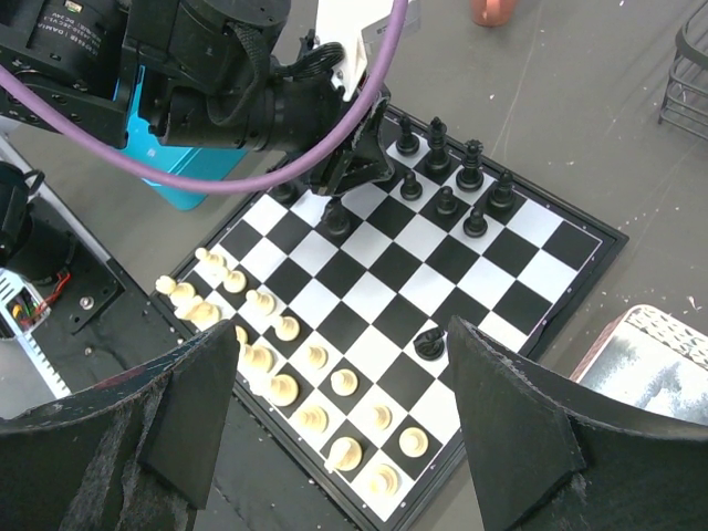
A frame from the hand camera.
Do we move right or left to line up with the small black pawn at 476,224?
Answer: right
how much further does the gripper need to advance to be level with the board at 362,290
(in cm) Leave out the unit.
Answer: 15.5
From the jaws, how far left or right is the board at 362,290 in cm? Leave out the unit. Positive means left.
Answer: -1.2
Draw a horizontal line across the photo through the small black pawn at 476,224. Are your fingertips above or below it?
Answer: below
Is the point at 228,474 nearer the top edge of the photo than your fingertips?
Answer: no
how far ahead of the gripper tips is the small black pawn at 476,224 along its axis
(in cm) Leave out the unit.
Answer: 19.0
